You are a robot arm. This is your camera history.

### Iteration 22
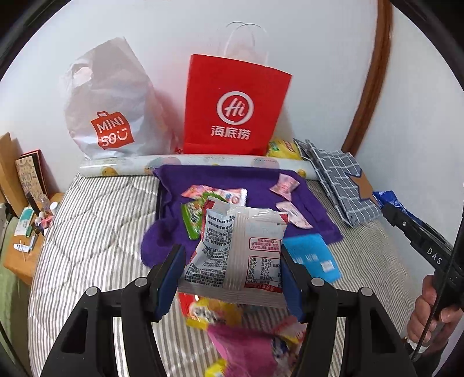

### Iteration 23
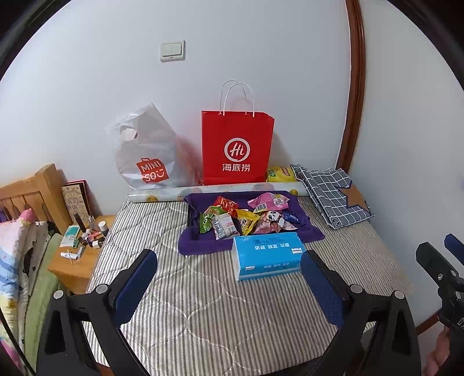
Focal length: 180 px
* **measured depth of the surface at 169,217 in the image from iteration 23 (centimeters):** 51.4
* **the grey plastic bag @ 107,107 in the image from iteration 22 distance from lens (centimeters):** 25.5
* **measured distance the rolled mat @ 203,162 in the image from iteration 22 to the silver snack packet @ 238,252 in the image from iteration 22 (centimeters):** 31.0
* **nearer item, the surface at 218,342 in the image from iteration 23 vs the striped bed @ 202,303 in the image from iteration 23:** surface at 218,342 in the image from iteration 23
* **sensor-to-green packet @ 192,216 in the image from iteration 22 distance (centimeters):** 28.3
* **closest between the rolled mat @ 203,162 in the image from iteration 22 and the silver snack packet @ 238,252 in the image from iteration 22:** silver snack packet
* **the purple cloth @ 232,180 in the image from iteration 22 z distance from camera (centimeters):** 40.3
